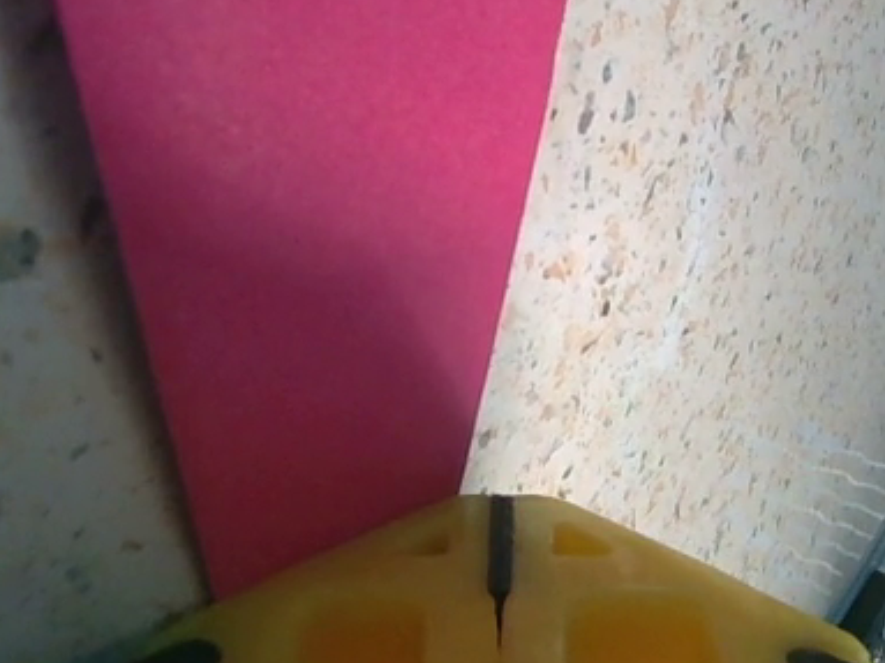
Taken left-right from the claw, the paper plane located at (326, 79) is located 1.2 centimetres to the left.
